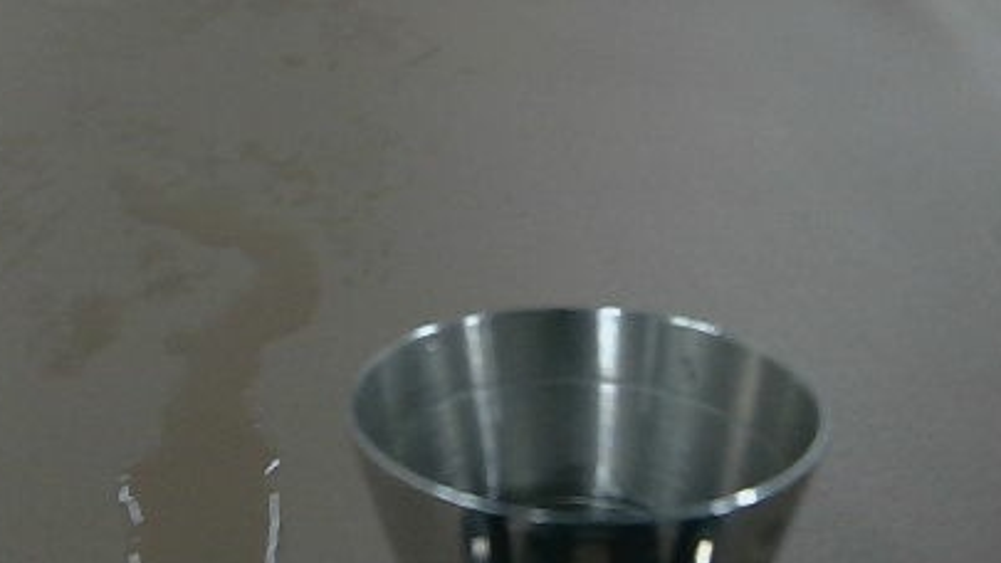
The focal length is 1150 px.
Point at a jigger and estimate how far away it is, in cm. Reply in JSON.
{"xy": [540, 522], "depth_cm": 16.5}
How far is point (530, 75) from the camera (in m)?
0.443
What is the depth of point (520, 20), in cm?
48.0
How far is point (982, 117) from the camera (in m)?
0.474
